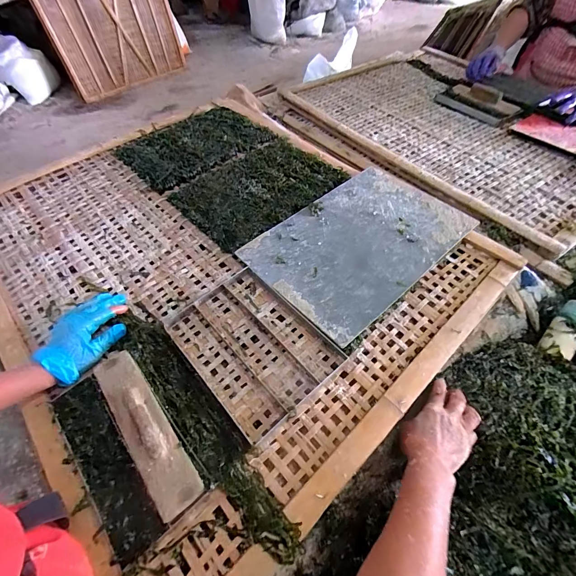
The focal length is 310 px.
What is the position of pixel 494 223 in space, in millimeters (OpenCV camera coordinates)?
(451, -142, 685)

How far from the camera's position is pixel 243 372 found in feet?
1.576

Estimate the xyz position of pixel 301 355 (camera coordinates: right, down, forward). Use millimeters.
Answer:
(21, 106, 491)

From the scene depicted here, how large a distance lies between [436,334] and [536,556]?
0.290 metres

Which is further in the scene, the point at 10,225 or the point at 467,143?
the point at 467,143

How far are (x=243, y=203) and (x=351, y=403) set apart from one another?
46.8 centimetres

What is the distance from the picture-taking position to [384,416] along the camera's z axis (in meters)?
0.432

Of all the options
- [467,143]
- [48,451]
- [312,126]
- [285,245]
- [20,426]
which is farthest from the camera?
[20,426]

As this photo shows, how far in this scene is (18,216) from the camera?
71.5 centimetres

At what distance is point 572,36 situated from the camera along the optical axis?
1016 mm

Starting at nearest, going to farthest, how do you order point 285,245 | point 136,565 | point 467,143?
point 136,565
point 285,245
point 467,143

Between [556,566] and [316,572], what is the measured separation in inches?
11.53

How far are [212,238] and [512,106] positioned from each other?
1017 millimetres

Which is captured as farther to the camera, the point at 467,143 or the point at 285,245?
the point at 467,143

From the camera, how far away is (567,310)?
55.4 cm

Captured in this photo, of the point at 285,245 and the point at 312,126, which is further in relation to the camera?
the point at 312,126

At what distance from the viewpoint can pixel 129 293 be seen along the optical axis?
577mm

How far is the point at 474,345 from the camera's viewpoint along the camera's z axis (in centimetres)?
57.4

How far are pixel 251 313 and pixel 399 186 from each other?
0.457m

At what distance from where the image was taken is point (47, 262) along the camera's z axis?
633 mm

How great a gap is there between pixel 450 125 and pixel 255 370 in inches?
37.71

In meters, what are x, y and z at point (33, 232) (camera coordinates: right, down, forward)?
(-0.553, -0.121, 0.682)

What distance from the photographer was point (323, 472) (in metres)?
0.393
